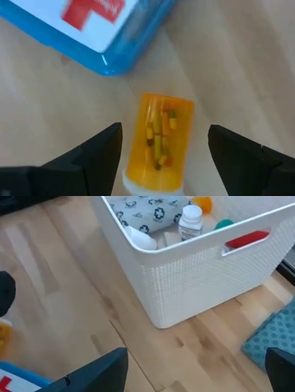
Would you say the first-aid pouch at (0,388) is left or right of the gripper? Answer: To line up with the first-aid pouch at (0,388), the gripper must shift left.
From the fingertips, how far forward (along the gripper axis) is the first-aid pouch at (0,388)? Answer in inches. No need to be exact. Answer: The approach-axis offset between the TCP and the first-aid pouch at (0,388) is 7 inches.
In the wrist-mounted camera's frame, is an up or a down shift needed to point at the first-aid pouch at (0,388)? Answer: For the fingers to point right at the first-aid pouch at (0,388), the wrist-cam view says move down.
